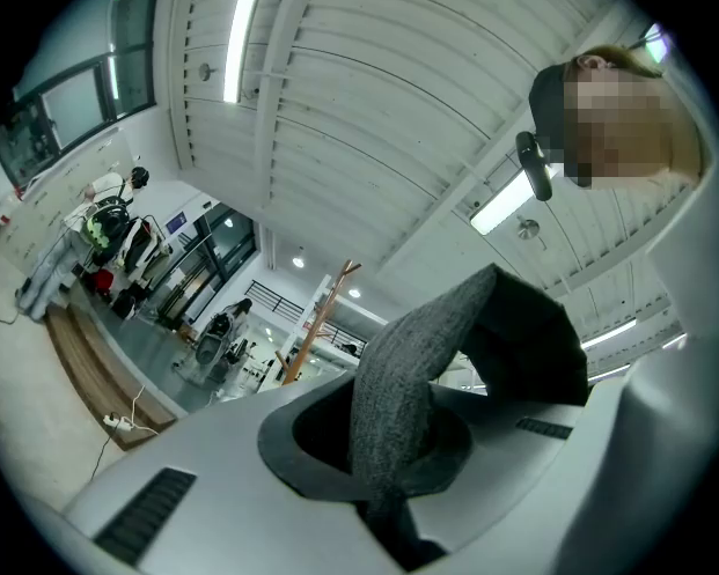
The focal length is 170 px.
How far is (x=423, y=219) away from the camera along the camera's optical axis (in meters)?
1.67

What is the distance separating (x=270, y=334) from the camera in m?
7.01

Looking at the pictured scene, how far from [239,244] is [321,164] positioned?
523.3cm

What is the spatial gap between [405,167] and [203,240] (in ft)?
16.05

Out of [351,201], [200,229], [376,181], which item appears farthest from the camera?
[200,229]

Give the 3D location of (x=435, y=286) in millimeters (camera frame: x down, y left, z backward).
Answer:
(-17, -1117, -2443)

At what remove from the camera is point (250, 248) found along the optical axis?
243.65 inches

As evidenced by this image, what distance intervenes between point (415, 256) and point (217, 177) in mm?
3210

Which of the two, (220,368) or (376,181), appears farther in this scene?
(220,368)

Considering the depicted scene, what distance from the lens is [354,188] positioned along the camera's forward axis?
1.71 meters

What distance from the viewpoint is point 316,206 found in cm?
205.9

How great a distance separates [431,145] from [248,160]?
214.2cm

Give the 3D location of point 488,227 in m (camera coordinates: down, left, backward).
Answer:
(-0.505, -1.076, -1.237)

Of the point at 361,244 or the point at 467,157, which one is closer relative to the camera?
the point at 467,157

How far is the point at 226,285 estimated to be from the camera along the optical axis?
5.56m

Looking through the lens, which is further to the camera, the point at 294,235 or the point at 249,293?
the point at 249,293

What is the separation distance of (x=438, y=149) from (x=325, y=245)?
1664mm

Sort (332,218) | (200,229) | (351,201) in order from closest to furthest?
(351,201) → (332,218) → (200,229)

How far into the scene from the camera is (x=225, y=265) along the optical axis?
5.06 m

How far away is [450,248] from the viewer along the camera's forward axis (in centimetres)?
188.1

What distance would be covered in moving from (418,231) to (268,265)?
7.60 meters

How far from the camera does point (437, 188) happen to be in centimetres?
143.9

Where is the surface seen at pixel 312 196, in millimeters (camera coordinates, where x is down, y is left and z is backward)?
(-1119, 577, -1954)
